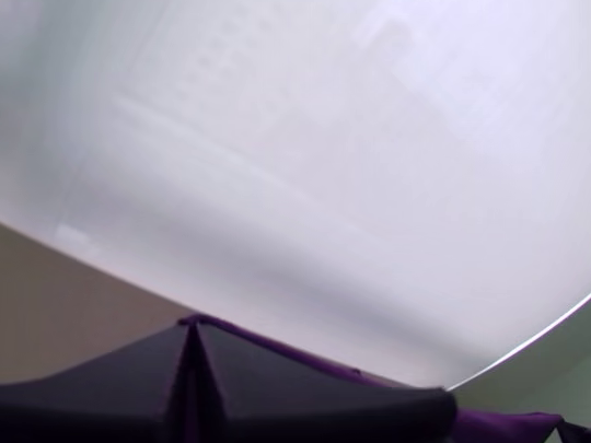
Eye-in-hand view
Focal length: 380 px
Prompt: How far from the camera would you say the spot at x=512, y=275 is, in centimeters? Leave out the unit.
Response: 71.9

Prompt: The spot at x=467, y=333 or the spot at x=461, y=229: which one is nearer the camera?
Response: spot at x=461, y=229

Prompt: Tell me the distance from the viewpoint to the spot at x=508, y=302. Report lengths in centimeters. Leave out the unit.
Response: 79.7

Prompt: From the camera's point of view, is the spot at x=462, y=131 more than 21cm away? Yes or no?
Response: Yes.

Prompt: Tell me if the spot at x=232, y=175 is nearer to the camera than 70cm. Yes or no?
Response: Yes.

